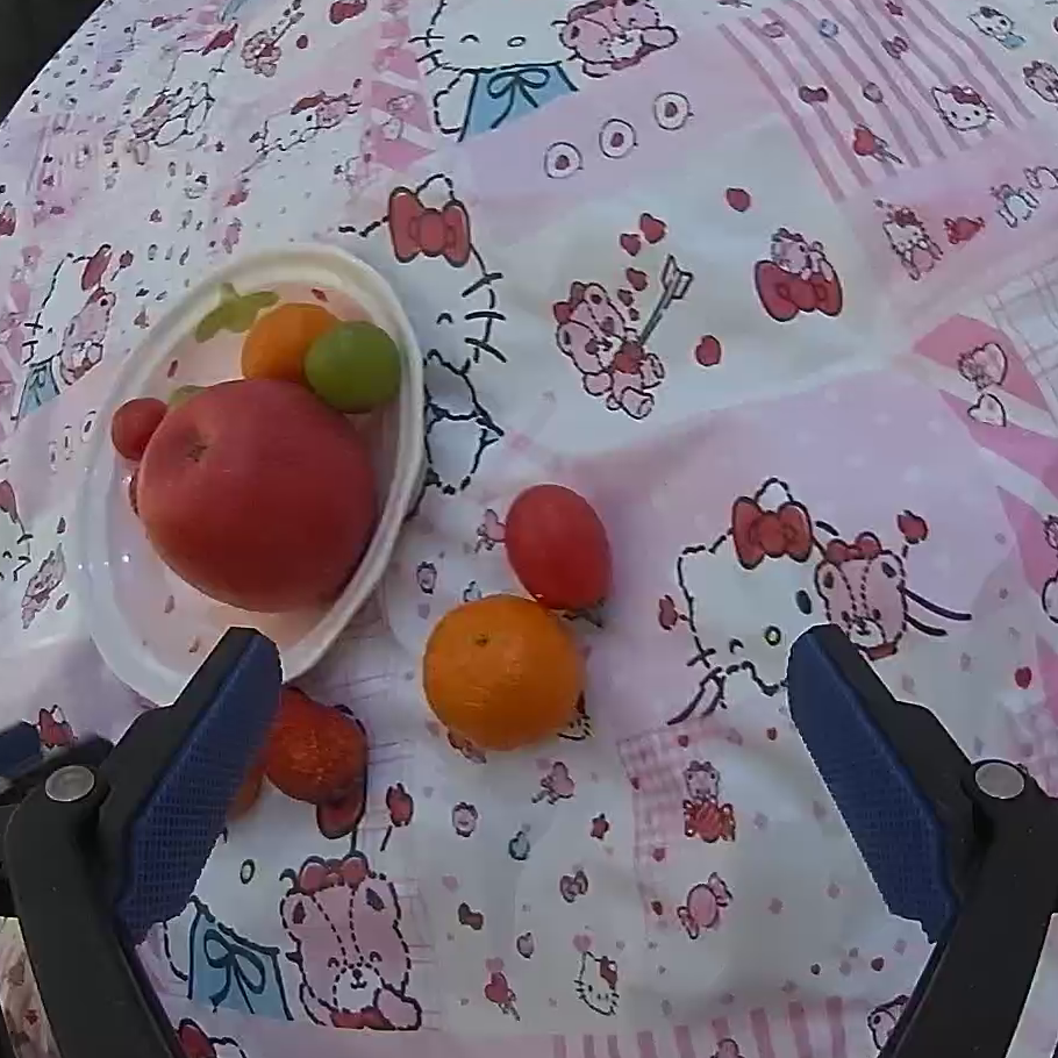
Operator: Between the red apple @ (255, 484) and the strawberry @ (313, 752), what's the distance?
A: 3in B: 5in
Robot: A
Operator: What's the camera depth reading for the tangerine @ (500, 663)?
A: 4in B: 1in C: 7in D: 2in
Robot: C
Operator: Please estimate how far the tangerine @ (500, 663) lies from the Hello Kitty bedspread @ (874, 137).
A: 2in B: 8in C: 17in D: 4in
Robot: B
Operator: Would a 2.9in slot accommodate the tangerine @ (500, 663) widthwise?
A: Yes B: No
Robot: A
